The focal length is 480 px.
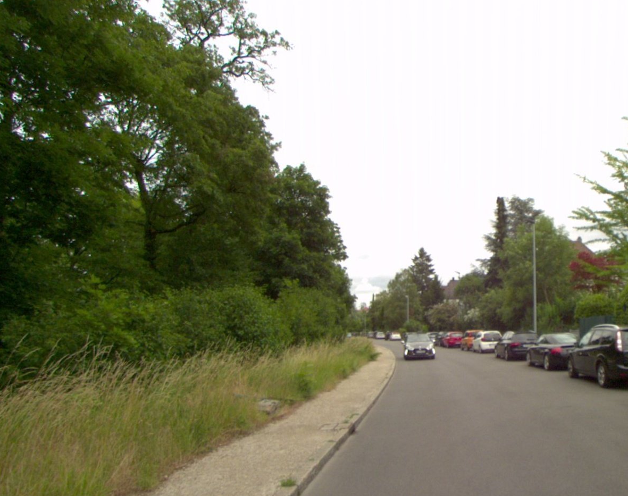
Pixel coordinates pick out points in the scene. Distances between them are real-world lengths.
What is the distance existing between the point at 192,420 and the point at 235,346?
5.80 m

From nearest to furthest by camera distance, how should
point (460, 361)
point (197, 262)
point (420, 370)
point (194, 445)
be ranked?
point (194, 445) → point (197, 262) → point (420, 370) → point (460, 361)

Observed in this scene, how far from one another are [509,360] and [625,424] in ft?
49.5

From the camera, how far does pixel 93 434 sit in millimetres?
5544

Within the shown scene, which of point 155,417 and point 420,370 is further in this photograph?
point 420,370

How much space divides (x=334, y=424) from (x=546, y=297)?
95.7 feet

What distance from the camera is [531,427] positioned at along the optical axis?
6.96 m

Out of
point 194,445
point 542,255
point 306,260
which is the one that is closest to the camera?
point 194,445

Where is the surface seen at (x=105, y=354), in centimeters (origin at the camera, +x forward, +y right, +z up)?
(819, -295, -165)

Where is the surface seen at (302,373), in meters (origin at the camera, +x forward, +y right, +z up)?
(11.58, -0.22, -2.94)

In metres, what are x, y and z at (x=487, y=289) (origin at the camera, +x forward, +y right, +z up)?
(48.50, 18.16, -4.12)

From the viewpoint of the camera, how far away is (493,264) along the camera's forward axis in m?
53.4

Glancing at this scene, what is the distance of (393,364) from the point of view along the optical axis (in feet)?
73.7

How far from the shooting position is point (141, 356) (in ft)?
29.0

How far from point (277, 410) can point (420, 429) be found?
8.75 feet

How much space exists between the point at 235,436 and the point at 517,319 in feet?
104

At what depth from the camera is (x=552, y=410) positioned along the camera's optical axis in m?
8.27

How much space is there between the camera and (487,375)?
1579cm

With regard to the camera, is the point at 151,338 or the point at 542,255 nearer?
the point at 151,338

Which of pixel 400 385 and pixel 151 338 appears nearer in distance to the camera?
pixel 151 338

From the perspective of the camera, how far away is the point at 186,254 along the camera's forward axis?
18.2 meters

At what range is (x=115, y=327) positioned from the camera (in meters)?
8.49

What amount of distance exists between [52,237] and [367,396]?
719 cm
